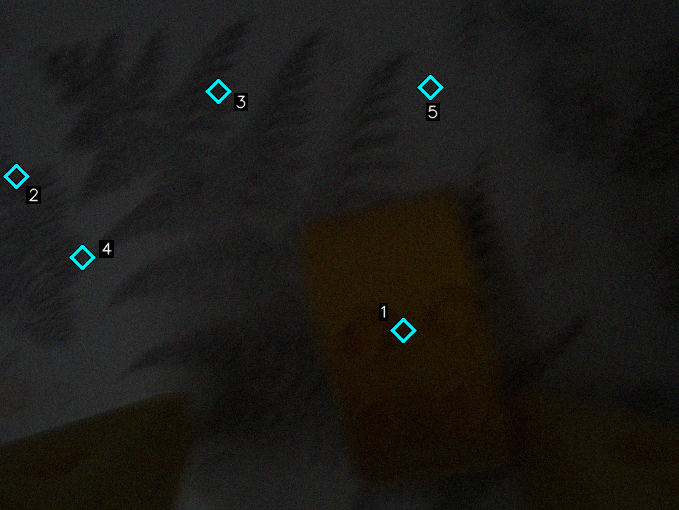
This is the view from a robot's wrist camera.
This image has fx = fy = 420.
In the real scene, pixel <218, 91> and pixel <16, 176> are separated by 5.8cm, point to point.
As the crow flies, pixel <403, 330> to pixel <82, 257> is 8.4cm.
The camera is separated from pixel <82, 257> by 10.5cm.
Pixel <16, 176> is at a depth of 10.5cm.
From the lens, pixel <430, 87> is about 9.3cm away.
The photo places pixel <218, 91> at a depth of 9.8cm.
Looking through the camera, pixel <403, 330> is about 7.8cm away.
